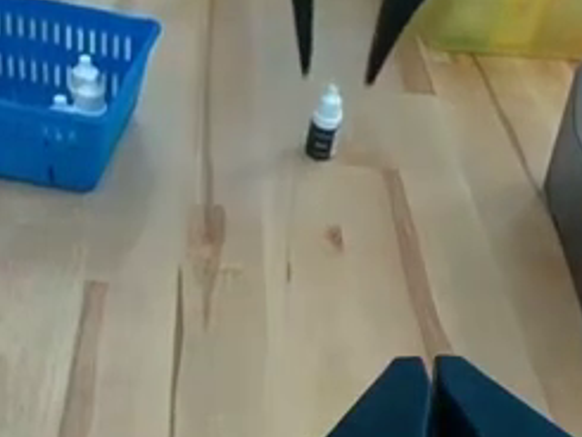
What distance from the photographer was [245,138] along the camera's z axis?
1.625 ft

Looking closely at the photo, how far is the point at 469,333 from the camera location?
389mm

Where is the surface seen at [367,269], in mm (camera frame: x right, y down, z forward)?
(42, 28, 417)

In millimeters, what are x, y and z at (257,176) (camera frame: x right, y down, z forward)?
(-18, -24, 468)

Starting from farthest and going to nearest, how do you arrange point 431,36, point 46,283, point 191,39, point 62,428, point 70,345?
point 431,36
point 191,39
point 46,283
point 70,345
point 62,428

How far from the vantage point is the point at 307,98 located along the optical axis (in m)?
0.54

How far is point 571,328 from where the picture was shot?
0.40m

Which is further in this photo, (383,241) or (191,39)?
(191,39)

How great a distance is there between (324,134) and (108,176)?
0.423ft

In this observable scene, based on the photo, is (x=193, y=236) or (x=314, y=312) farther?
(x=193, y=236)

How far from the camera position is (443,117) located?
1.798 feet

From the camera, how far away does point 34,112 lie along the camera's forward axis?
39.5 cm

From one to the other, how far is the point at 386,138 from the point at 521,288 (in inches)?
5.84

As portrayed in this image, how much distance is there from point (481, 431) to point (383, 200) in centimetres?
39.1

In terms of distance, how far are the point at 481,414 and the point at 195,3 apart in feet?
1.93

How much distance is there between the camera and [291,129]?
51.1 centimetres

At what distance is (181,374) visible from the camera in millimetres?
349

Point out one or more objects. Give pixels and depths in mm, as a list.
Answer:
- small upright bottle [321,124]: 474 mm
